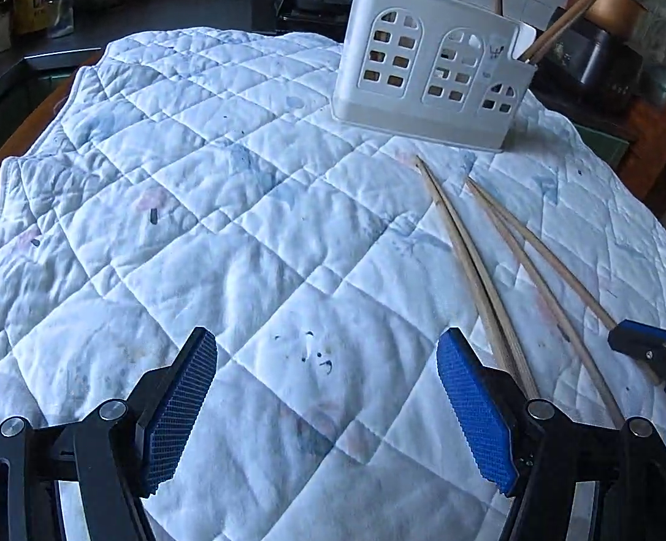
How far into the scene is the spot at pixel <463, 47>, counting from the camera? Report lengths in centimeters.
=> 27.6 cm or so.
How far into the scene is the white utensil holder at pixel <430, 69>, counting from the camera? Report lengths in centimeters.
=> 29.3 cm or so.
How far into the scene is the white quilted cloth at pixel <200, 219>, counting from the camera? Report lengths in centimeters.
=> 22.1 cm or so.
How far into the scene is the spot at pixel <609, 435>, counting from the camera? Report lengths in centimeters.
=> 6.7 cm or so.
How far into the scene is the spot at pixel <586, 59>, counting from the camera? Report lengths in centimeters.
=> 74.1 cm or so.
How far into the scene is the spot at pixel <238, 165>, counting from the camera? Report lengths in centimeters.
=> 26.2 cm or so.
